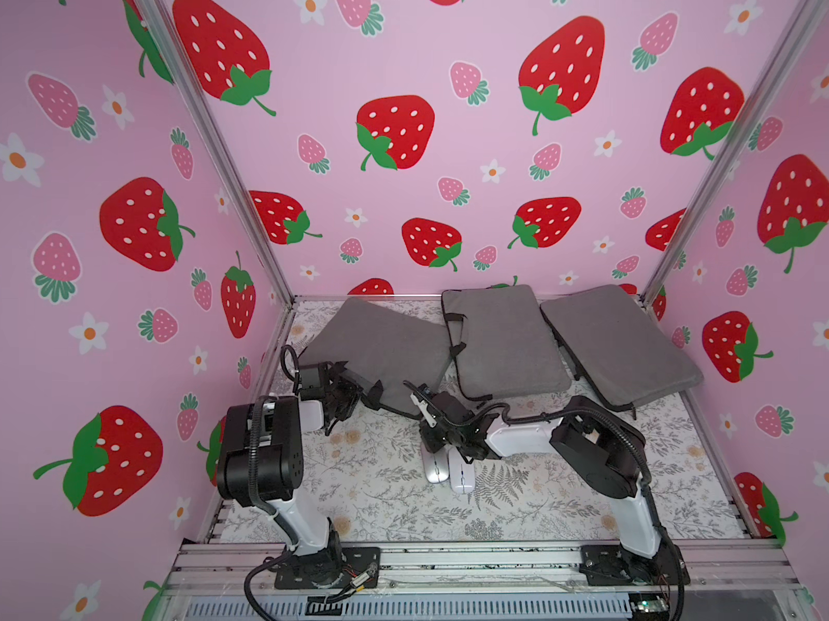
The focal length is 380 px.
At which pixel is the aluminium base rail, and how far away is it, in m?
(197, 571), 0.763 m
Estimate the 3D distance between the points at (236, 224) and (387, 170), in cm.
43.2
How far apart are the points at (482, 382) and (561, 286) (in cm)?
47.5
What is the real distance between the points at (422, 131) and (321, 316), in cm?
62.4
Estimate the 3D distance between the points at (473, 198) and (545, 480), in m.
0.731
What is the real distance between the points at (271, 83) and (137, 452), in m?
0.782
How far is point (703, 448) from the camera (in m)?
0.925
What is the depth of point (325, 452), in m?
0.913
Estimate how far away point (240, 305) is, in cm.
99.8
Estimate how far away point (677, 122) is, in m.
0.866
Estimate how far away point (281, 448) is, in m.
0.500
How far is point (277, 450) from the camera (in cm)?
49.9
